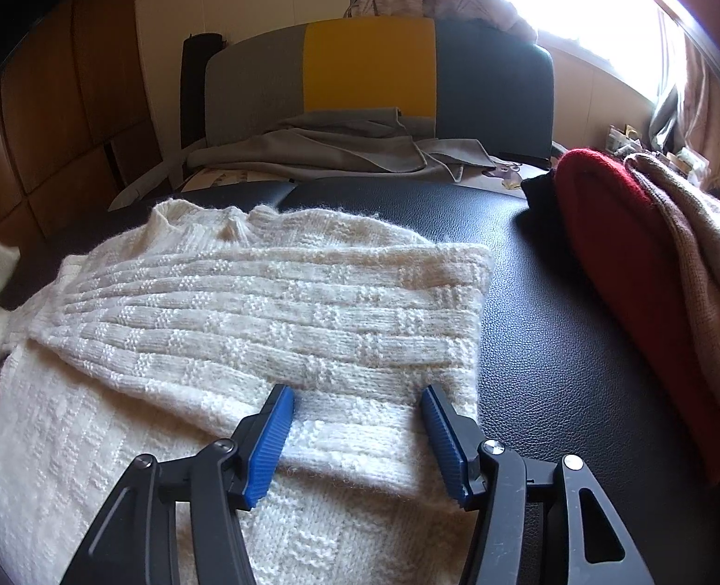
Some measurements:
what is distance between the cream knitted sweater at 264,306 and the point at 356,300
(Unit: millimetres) 54
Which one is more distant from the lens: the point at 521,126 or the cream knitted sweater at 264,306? point at 521,126
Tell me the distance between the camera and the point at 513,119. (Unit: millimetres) 611
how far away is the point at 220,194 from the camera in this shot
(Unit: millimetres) 336
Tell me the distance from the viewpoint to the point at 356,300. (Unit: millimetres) 163
